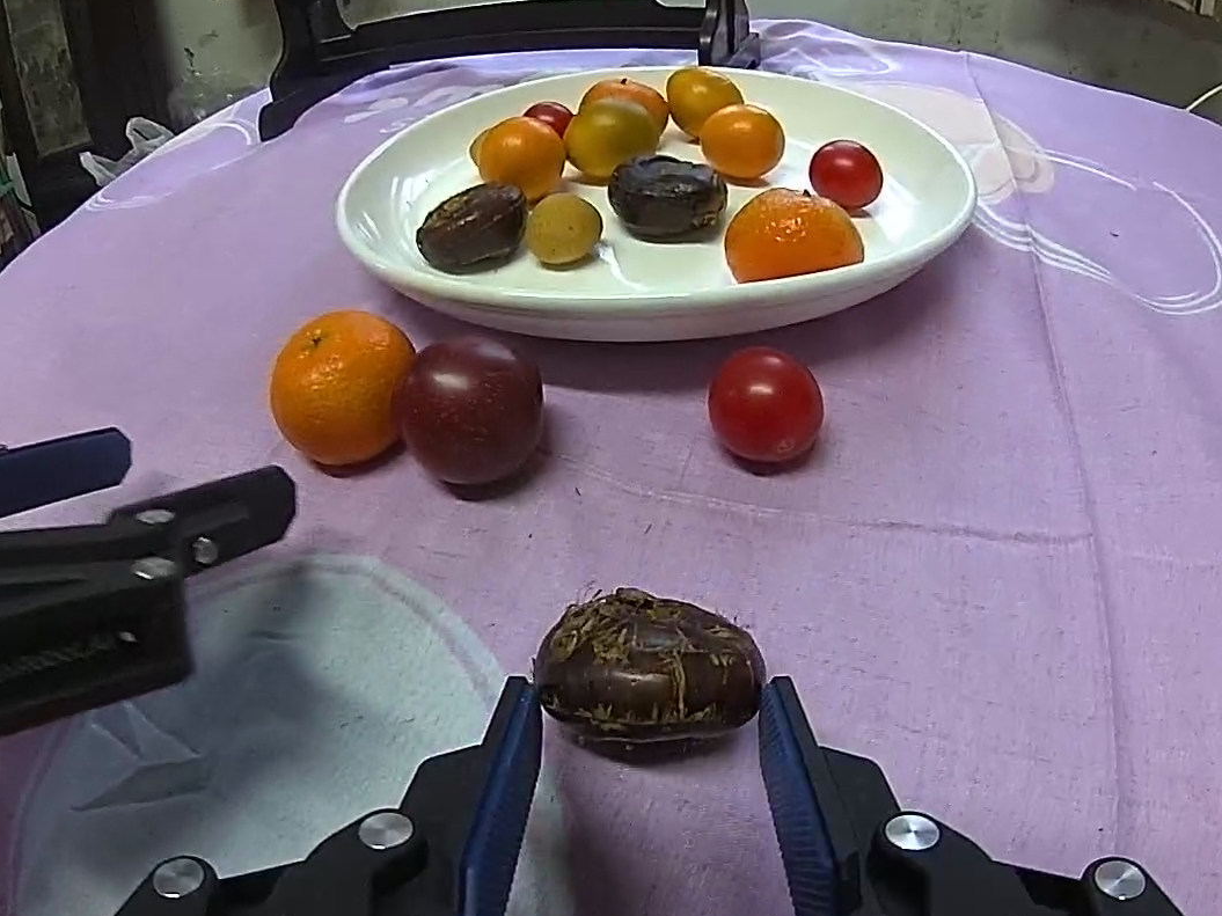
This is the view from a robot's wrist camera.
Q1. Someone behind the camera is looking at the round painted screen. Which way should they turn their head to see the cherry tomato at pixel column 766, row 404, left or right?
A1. right

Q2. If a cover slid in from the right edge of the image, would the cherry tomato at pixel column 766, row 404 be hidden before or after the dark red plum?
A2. before

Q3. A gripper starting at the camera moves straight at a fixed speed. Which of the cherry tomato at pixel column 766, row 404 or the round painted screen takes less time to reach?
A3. the cherry tomato

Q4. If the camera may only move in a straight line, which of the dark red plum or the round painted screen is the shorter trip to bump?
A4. the dark red plum

